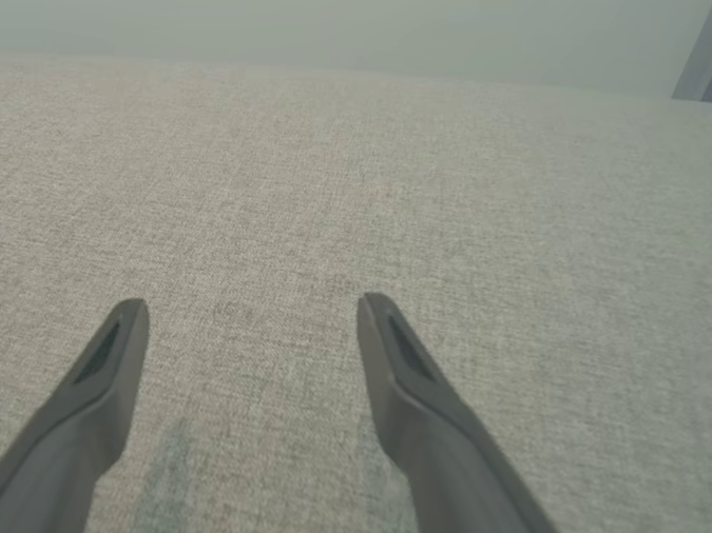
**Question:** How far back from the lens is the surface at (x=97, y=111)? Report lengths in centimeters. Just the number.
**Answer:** 24.0

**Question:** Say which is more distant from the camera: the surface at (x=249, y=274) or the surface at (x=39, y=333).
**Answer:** surface at (x=249, y=274)

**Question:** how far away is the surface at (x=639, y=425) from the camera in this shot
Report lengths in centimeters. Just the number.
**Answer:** 14.3

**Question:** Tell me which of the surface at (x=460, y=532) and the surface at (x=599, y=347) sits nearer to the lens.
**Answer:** surface at (x=460, y=532)

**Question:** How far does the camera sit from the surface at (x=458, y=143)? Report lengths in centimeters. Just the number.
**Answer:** 24.0

